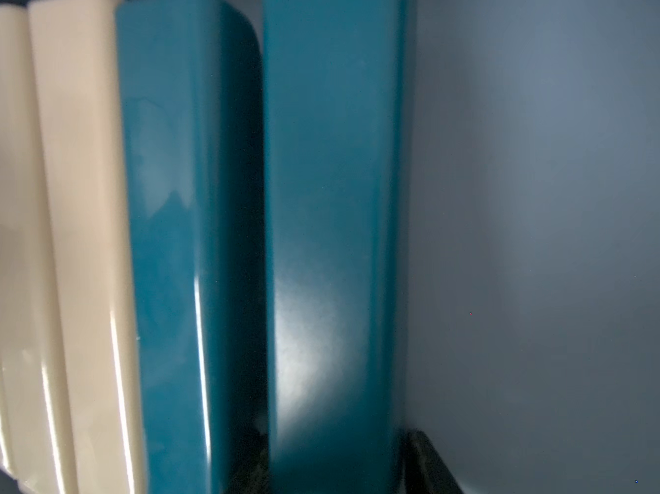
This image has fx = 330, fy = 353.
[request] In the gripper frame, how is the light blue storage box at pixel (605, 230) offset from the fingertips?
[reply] 6.0 cm to the right, 6.0 cm up, 1.2 cm forward.
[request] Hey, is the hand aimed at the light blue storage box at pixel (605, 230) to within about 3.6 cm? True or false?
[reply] False.
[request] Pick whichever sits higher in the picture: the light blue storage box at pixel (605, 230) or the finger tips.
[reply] The light blue storage box at pixel (605, 230).
